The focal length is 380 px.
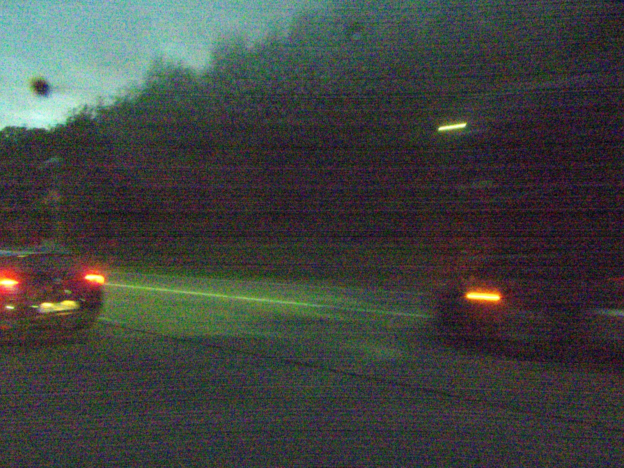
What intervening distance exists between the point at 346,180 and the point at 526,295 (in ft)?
72.0

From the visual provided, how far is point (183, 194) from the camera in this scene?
3788 centimetres

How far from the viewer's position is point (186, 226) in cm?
3653

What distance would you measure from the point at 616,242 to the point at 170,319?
296 inches

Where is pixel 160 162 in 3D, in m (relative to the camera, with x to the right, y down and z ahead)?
(-17.16, -7.74, 44.55)

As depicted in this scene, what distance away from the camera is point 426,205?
2054 cm

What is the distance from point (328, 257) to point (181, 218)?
2259cm

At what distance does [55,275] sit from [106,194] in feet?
133

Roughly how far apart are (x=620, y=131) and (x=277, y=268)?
1351 cm

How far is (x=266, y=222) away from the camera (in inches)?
1255

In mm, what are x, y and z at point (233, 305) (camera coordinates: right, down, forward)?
(-1960, 1726, 9708)

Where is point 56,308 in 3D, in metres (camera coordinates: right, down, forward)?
(-3.16, 0.89, 4.89)

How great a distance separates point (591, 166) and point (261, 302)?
7.78m

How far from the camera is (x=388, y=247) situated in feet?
63.8

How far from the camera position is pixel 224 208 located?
32.2m

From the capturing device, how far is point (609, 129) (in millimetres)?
4483

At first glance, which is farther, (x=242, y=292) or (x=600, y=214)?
(x=242, y=292)

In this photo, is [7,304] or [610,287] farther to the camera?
[7,304]

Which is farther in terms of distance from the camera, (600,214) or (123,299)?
(123,299)

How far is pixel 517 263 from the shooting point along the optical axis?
497 centimetres

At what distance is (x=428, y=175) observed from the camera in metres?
22.4

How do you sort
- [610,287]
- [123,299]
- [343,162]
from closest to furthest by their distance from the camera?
[610,287] < [123,299] < [343,162]

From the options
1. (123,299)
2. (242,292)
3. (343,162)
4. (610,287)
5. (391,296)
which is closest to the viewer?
(610,287)
